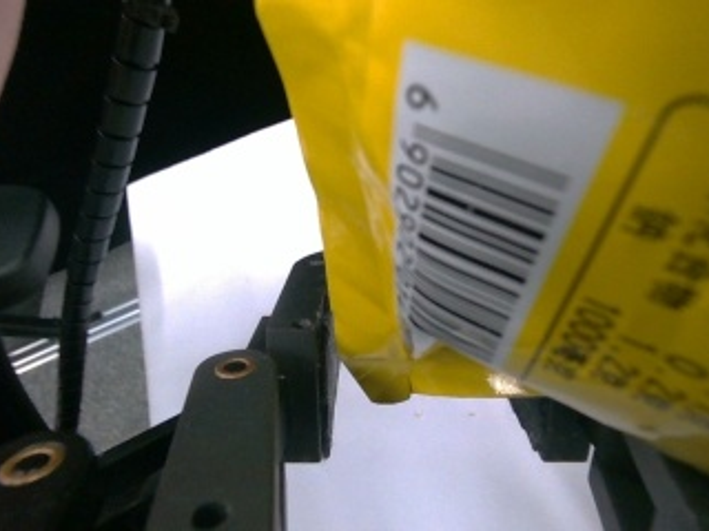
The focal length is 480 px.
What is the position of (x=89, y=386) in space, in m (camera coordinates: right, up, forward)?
(-0.591, -0.271, 1.103)

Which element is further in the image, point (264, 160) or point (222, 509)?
point (264, 160)

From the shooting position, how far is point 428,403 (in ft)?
0.66

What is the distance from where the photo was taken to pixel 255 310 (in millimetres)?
255

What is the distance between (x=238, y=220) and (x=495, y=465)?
0.682 ft

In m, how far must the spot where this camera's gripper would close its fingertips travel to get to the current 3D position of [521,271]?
0.06

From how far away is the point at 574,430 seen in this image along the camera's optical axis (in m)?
0.08

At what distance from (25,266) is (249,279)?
0.10 metres

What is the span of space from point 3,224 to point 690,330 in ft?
0.92

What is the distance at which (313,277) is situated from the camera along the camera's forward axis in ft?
0.30

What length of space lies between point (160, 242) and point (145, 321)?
0.205 feet

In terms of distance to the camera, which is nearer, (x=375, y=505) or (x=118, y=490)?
(x=118, y=490)

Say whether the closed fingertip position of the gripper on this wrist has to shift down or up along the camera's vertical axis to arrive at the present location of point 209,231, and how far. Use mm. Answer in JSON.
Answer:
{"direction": "up", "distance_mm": 28}

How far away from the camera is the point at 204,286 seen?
27.6 centimetres

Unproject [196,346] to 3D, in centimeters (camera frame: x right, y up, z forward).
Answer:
(-8.0, -4.1, 24.9)

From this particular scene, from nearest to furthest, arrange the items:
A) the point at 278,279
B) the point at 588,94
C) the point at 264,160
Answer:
the point at 588,94, the point at 278,279, the point at 264,160

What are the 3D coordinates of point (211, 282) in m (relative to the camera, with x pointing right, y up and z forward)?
(-0.080, -0.009, 0.276)

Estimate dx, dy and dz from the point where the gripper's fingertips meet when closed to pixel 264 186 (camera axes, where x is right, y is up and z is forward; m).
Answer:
(-0.074, 0.059, 0.212)

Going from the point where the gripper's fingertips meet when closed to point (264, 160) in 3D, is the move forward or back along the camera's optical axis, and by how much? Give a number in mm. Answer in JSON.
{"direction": "forward", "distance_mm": 232}

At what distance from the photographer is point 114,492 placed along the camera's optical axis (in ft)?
0.22

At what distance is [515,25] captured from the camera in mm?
44

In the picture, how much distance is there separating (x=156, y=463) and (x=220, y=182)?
11.37 inches

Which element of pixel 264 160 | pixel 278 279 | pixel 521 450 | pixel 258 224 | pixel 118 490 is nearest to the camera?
pixel 118 490

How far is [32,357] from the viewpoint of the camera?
1.16 m

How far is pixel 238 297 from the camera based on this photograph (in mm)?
264

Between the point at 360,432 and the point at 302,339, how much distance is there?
13.5cm

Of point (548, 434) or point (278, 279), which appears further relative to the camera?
point (278, 279)
